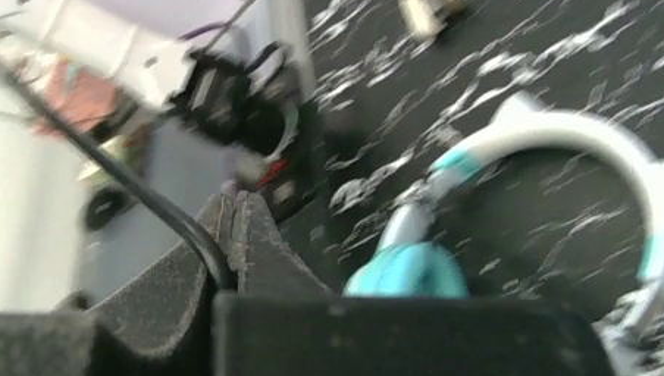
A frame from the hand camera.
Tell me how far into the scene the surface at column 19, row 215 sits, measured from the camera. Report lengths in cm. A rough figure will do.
222 cm
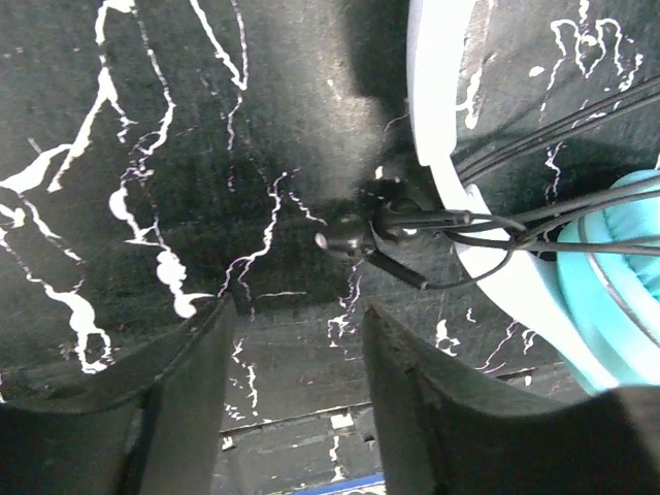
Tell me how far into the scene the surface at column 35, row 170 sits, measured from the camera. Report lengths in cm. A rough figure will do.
11 cm
